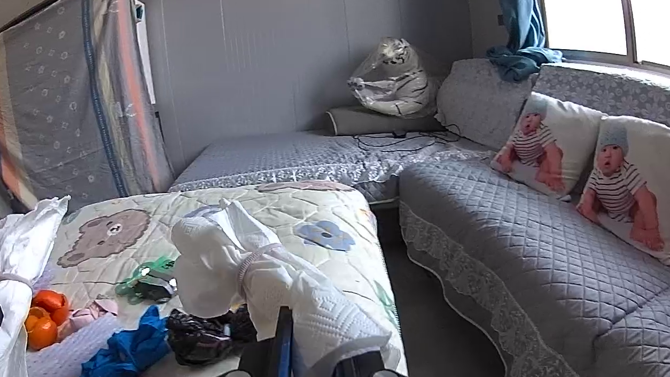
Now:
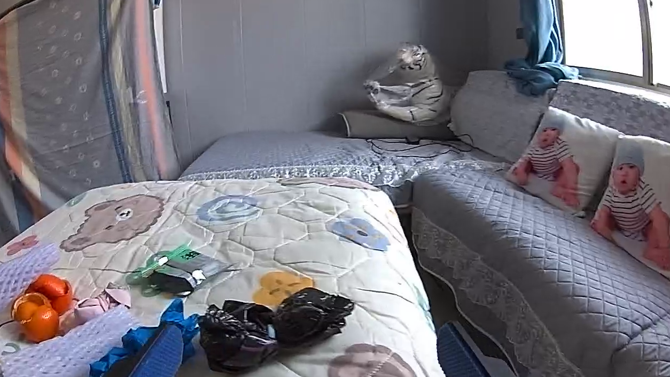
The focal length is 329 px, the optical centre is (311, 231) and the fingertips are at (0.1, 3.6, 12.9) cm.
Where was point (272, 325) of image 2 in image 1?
[228, 325]
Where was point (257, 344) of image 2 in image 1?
[211, 341]
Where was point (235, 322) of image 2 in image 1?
[194, 322]
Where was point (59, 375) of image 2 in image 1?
[57, 375]
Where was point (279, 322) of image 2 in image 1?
[234, 321]
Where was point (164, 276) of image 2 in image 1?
[146, 285]
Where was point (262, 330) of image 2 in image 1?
[219, 328]
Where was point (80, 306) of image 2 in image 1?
[74, 316]
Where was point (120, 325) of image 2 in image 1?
[107, 330]
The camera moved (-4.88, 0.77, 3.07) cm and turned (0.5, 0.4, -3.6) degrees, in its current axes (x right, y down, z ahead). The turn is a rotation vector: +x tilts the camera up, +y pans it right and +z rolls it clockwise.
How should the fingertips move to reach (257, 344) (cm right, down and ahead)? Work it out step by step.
Match in image 1: (211, 341)
Lens distortion: too large to triangulate
Depth by eye ≈ 20.7 cm
Right of the camera ≈ -3.6 cm
Down from the camera ≈ 7.5 cm
Offset = (right, down, depth) - fingertips = (-3.6, 7.5, 20.7) - (0.1, 3.6, 12.9) = (-3.7, 3.9, 7.8) cm
Between the fingers? no
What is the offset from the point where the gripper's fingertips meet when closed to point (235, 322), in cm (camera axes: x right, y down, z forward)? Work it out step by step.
Match in image 1: (194, 322)
Lens distortion: too large to triangulate
Depth by eye ≈ 21.6 cm
Right of the camera ≈ -5.2 cm
Down from the camera ≈ 6.2 cm
Offset = (right, down, depth) - fingertips = (-5.2, 6.2, 21.6) - (0.1, 3.6, 12.9) = (-5.3, 2.6, 8.7) cm
Between the fingers? no
